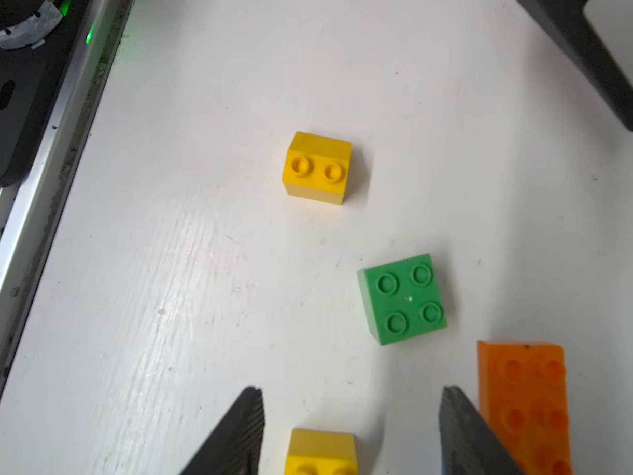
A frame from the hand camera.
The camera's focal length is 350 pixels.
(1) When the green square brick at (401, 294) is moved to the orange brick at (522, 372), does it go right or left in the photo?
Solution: right
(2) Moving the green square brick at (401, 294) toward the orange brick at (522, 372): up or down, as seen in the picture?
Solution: down
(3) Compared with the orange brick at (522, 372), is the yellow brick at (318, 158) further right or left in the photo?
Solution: left
